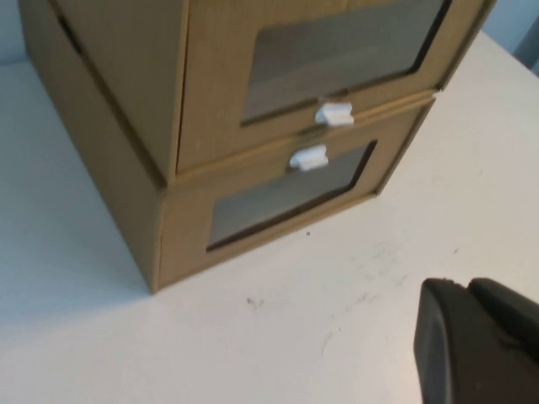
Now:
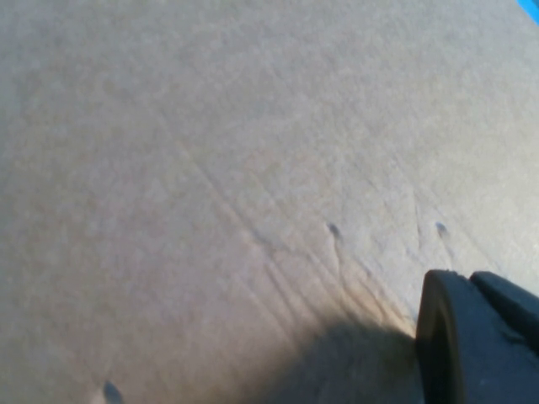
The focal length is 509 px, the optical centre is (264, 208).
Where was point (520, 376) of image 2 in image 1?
on the gripper
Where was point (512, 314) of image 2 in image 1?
on the gripper
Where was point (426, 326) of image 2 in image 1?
on the gripper
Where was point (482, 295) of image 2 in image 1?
on the gripper
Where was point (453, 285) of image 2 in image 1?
on the gripper
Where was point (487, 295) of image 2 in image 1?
on the gripper
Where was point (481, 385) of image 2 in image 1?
on the gripper
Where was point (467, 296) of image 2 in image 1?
on the gripper
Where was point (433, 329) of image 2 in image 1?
on the gripper
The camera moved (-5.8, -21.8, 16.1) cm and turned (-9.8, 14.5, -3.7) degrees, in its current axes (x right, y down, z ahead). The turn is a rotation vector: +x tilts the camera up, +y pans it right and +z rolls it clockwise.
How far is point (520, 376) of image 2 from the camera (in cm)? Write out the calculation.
Same point in image 1: it moves with the camera, so can't triangulate
Depth: about 7.5 cm
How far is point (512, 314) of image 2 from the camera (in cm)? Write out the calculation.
Same point in image 1: it moves with the camera, so can't triangulate
Depth: about 9.5 cm
